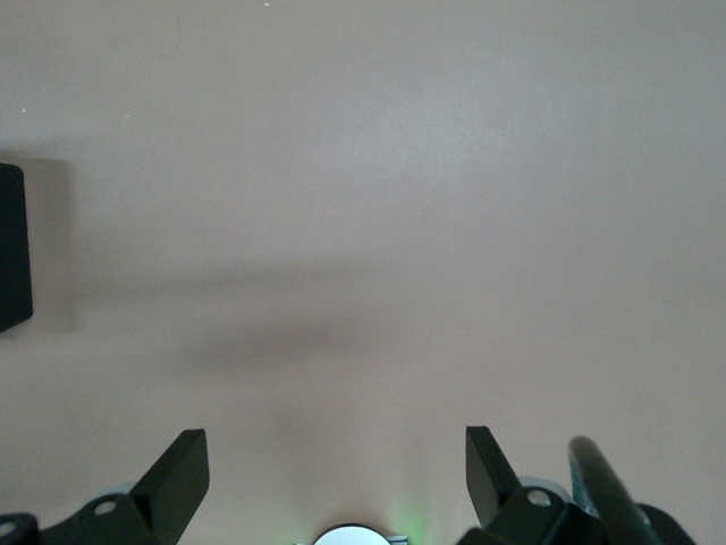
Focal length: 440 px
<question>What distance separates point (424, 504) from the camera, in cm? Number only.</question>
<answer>70.3</answer>
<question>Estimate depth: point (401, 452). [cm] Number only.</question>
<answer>68.6</answer>
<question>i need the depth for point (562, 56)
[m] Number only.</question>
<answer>0.580</answer>
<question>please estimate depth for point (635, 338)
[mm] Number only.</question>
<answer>650</answer>
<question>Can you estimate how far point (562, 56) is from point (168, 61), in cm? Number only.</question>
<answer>52.7</answer>
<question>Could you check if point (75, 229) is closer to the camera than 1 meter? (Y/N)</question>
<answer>Y</answer>
